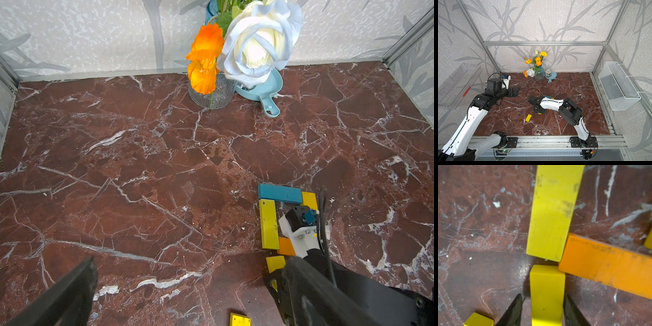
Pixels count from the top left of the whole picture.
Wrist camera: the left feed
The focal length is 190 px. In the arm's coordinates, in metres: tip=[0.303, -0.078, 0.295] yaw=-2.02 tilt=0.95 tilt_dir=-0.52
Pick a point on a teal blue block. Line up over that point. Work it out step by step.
Teal blue block: at (279, 193)
Where the gripper would land: (177, 265)
Error right in the image ≈ 0.212 m
Error up in the image ≈ 0.127 m
Image right, in the arm's axes = (cos(yaw), sin(yaw)) = (cos(-2.02), sin(-2.02)) = (-0.434, -0.901)
Image up, in the arm's axes = (-sin(yaw), cos(yaw)) = (0.901, -0.434)
Move = error right × image right + error up × image up = 0.212 × (-0.434, -0.901) + 0.127 × (0.901, -0.434) = (0.022, -0.246) m
Goal = tip + move = (0.303, -0.078) + (0.022, -0.246) = (0.325, -0.324) m
Distance to move = √(0.022² + (-0.246)²) = 0.247 m
Lined up to begin with (within 0.02 m)? 0.247 ≥ 0.02, so no
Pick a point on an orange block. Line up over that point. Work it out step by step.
Orange block: at (286, 246)
Where the gripper would land: (177, 265)
Error right in the image ≈ 0.205 m
Error up in the image ≈ 0.029 m
Image right, in the arm's axes = (cos(yaw), sin(yaw)) = (cos(-2.02), sin(-2.02)) = (-0.434, -0.901)
Image up, in the arm's axes = (-sin(yaw), cos(yaw)) = (0.901, -0.434)
Move = error right × image right + error up × image up = 0.205 × (-0.434, -0.901) + 0.029 × (0.901, -0.434) = (-0.063, -0.197) m
Goal = tip + move = (0.303, -0.078) + (-0.063, -0.197) = (0.240, -0.275) m
Distance to move = √((-0.063)² + (-0.197)²) = 0.207 m
Lined up to begin with (within 0.02 m)? 0.207 ≥ 0.02, so no
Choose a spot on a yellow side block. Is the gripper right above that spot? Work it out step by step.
Yellow side block: at (308, 199)
Where the gripper would land: (177, 265)
Error right in the image ≈ 0.276 m
Error up in the image ≈ 0.116 m
Image right, in the arm's axes = (cos(yaw), sin(yaw)) = (cos(-2.02), sin(-2.02)) = (-0.434, -0.901)
Image up, in the arm's axes = (-sin(yaw), cos(yaw)) = (0.901, -0.434)
Move = error right × image right + error up × image up = 0.276 × (-0.434, -0.901) + 0.116 × (0.901, -0.434) = (-0.015, -0.299) m
Goal = tip + move = (0.303, -0.078) + (-0.015, -0.299) = (0.288, -0.377) m
Distance to move = √((-0.015)² + (-0.299)²) = 0.299 m
Lined up (within 0.02 m)? 0.299 ≥ 0.02, so no
